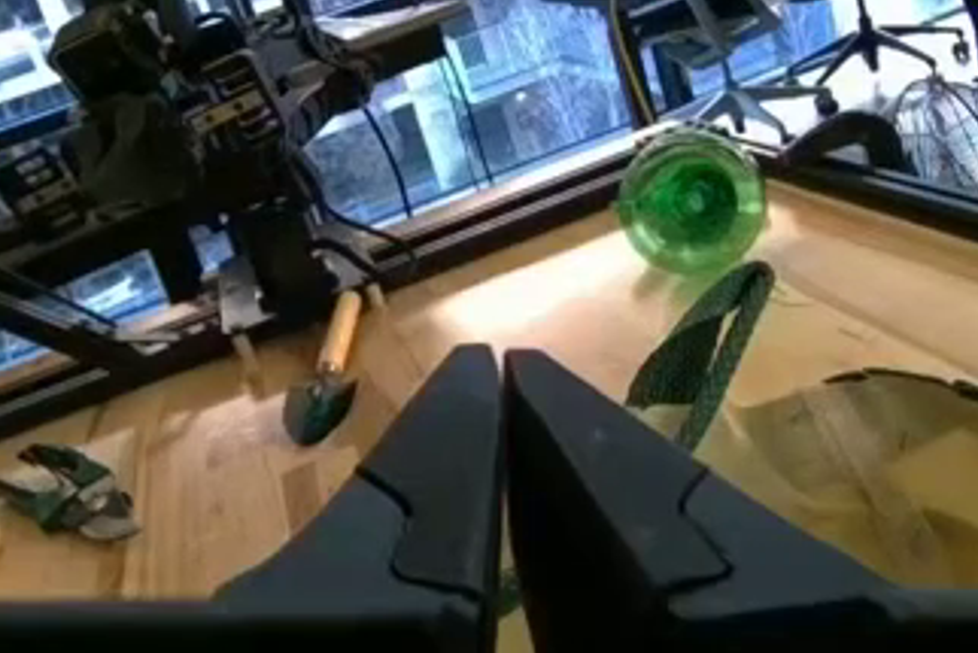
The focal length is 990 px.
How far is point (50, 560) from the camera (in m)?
0.539
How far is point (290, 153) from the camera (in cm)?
72.1
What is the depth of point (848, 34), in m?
3.621
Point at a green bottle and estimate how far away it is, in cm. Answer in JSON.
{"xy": [694, 186], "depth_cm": 59.7}
